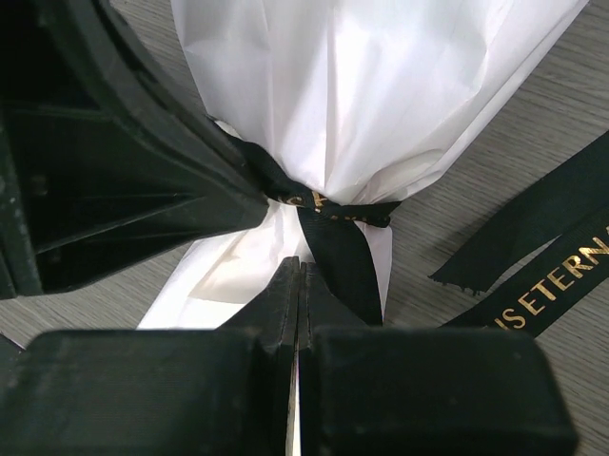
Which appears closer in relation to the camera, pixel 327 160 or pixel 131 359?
pixel 131 359

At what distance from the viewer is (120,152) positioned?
0.093m

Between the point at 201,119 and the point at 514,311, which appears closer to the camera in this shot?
the point at 201,119

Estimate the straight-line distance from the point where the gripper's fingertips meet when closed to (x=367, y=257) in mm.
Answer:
28

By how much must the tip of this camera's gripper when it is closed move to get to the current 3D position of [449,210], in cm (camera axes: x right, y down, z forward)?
(7.0, -2.6, 2.5)

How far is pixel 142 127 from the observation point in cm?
8.2

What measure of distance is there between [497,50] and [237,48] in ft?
0.291

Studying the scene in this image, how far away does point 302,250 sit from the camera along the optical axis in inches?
5.98

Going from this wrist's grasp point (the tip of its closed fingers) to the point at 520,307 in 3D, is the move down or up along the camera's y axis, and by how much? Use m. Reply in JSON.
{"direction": "down", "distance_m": 0.019}

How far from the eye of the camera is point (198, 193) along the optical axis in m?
0.117

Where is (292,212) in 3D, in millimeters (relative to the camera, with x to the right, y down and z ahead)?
(-5, -6, 153)

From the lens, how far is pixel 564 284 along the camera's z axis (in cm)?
16.5

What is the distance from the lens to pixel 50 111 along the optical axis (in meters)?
0.074

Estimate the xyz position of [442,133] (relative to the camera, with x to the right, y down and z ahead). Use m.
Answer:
(0.046, -0.032, 0.125)

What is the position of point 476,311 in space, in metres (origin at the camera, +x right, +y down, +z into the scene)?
(0.080, 0.039, 0.175)

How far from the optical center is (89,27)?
6.4 centimetres

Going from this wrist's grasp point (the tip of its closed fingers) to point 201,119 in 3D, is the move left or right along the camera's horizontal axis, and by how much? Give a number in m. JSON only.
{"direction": "left", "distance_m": 0.031}

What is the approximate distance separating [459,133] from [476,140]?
4.9cm

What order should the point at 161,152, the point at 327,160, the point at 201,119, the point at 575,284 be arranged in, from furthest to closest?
the point at 575,284
the point at 327,160
the point at 201,119
the point at 161,152

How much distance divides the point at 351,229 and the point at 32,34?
0.112 metres

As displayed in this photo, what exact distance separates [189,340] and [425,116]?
0.114 meters

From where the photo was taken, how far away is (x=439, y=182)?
175 mm

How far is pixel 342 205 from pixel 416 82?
5.1cm

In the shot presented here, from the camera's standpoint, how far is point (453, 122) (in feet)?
0.403

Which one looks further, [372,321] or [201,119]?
[372,321]

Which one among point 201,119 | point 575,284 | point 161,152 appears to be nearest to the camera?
point 161,152
